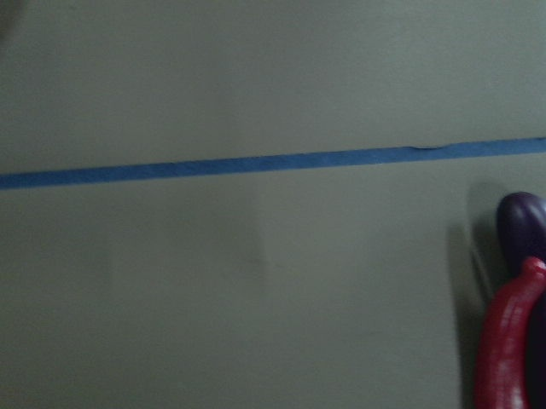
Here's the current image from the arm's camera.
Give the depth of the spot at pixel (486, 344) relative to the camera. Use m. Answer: About 0.237 m.
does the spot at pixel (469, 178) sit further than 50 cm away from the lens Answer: No.
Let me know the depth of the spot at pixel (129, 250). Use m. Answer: About 0.246 m.
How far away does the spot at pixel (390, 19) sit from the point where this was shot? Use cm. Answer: About 26.0 cm.
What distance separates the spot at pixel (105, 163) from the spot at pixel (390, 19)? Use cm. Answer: About 20.6 cm.
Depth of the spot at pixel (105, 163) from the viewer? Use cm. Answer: About 24.8 cm.
